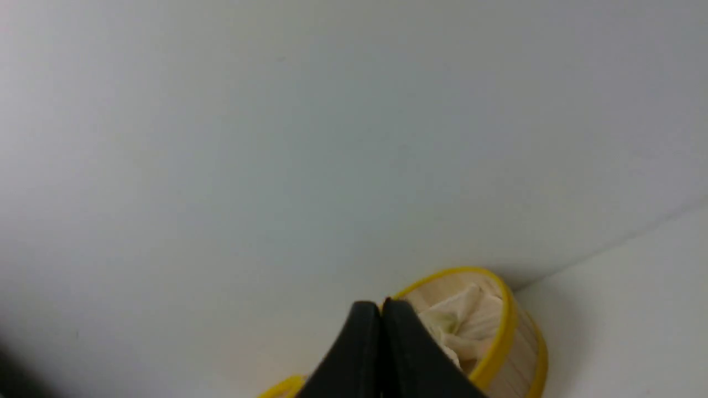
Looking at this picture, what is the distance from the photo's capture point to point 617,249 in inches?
22.62

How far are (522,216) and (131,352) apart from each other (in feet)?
2.403

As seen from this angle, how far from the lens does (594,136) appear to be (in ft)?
1.731

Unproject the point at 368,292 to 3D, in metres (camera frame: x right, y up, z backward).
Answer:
(0.005, -0.120, -0.708)

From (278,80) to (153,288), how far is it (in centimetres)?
43.3

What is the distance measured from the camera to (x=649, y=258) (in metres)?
0.528

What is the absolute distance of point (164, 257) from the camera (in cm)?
76.8

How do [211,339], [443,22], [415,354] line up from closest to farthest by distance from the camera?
[415,354] < [443,22] < [211,339]

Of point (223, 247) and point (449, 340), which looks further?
point (223, 247)

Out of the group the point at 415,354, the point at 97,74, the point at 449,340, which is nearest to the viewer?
the point at 415,354

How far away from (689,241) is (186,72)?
1.903 ft

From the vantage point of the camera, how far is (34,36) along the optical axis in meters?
0.615

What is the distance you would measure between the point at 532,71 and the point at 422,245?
0.250 m

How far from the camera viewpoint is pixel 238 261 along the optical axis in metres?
0.736

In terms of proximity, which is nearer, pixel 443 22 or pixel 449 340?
pixel 443 22

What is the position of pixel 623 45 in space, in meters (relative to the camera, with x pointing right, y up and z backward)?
(0.246, 0.155, -0.478)

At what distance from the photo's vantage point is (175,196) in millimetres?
702

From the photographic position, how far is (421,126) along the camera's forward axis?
0.567m

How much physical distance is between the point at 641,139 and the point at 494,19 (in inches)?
7.69

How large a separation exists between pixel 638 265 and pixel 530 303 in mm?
127

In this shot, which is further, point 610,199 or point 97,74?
point 97,74

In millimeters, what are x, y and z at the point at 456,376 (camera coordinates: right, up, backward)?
(15, -27, -82)

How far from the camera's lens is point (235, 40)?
56.5 cm
